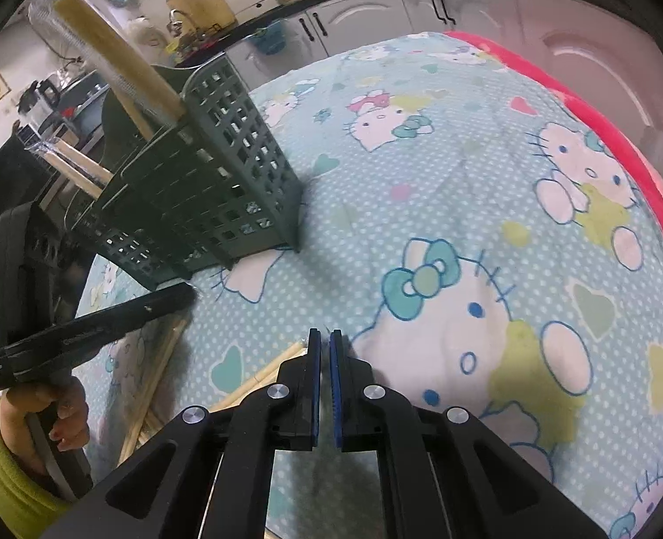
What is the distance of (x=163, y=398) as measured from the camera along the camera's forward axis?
0.499 ft

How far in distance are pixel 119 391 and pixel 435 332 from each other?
26.6 cm

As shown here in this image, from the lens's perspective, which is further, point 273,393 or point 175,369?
point 175,369

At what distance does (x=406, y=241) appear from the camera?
0.469 ft

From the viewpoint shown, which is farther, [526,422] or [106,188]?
[106,188]

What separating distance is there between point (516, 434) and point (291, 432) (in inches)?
3.57

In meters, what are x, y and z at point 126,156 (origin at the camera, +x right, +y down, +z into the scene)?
(-0.181, -0.101, 0.172)

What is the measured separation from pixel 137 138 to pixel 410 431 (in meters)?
0.256

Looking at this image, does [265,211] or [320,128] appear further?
[320,128]

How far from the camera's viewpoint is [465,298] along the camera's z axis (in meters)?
0.115

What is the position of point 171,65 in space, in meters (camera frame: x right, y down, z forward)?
(-1.013, -1.316, 1.130)

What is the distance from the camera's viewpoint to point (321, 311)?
14.2cm

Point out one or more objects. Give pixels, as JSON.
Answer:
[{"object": "wrapped chopstick pack", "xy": [256, 381]}, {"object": "cluttered counter", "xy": [194, 27]}]

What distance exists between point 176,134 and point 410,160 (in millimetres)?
148

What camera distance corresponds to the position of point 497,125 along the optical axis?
0.520 ft

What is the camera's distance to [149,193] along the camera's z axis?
0.127m

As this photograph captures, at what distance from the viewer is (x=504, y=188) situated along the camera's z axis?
13.3 cm

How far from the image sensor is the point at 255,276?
0.174 m
